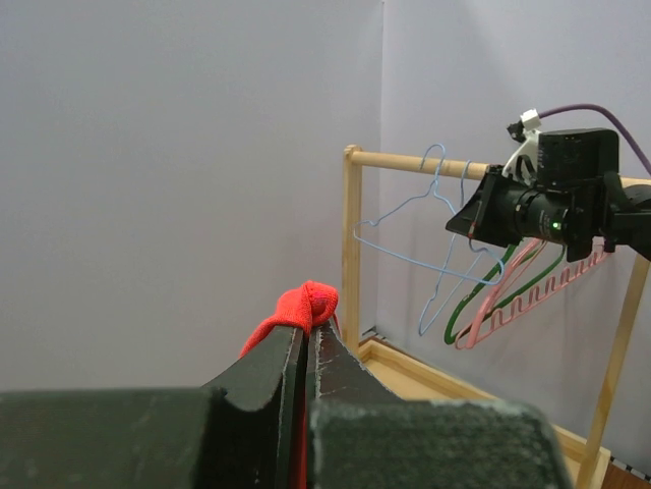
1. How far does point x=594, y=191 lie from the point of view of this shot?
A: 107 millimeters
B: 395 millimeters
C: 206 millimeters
B: 395 millimeters
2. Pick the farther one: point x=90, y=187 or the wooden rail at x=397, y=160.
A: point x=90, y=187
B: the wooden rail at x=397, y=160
B: the wooden rail at x=397, y=160
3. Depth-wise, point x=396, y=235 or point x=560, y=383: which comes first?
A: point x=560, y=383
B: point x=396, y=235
A: point x=560, y=383
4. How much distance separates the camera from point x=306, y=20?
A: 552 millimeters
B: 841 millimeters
B: 841 millimeters
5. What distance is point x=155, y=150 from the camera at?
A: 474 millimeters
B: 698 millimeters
B: 698 millimeters
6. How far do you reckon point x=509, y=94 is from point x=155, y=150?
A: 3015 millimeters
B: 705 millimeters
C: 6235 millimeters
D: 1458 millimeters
B: 705 millimeters
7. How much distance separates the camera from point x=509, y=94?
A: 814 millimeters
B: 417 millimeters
A: 814 millimeters
